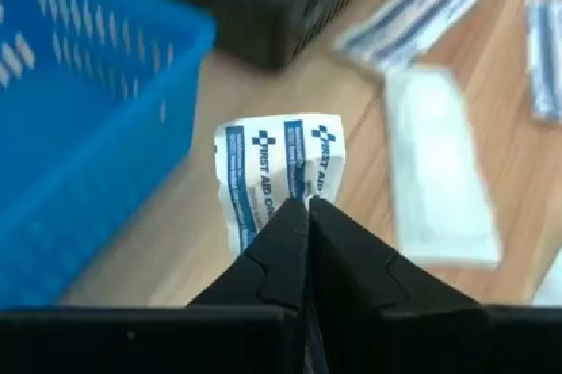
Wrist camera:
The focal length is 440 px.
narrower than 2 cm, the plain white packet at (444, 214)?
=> nope
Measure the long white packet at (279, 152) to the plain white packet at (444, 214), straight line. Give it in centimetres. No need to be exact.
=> 9 cm
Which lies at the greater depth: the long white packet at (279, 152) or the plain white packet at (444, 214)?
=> the plain white packet
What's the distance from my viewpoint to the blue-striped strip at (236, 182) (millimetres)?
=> 108 mm
